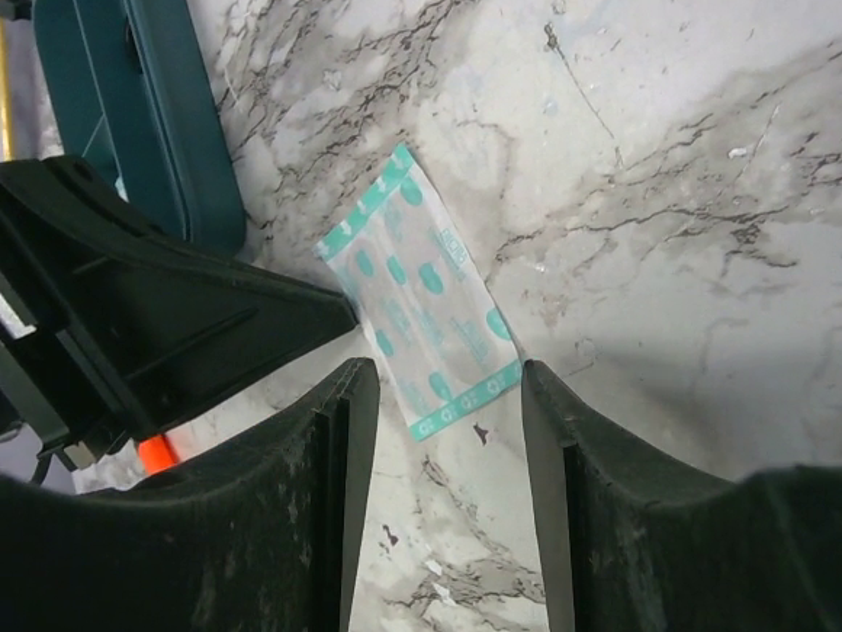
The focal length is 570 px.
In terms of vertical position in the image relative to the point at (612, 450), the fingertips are further up.
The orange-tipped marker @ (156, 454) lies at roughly 39.1 cm from the camera.
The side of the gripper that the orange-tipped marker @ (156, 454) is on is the left.
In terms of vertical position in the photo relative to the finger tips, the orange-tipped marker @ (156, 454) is further down.
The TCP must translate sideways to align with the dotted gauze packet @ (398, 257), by 1.9 cm to the left.
